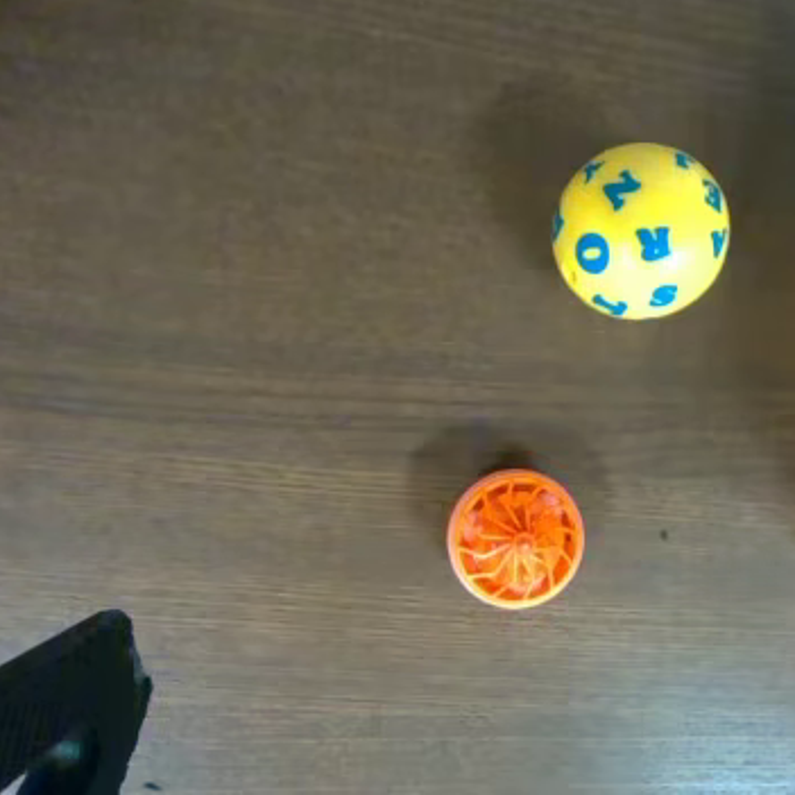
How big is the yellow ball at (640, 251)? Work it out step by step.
Real size ≈ 6.2 cm
Edge pixels: (640, 143), (640, 318)
Size in pixels = 318 - 143 = 175 px
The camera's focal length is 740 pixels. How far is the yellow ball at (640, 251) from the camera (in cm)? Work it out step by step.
Depth = focal length · real size / size in pixels = 740 · 6.2 / 175 = 26.2 cm
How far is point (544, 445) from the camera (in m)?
0.31
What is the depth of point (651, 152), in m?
0.26
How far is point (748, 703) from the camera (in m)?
0.31
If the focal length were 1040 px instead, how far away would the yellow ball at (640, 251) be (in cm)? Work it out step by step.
Depth = focal length · real size / size in pixels = 1040 · 6.2 / 175 = 36.8 cm
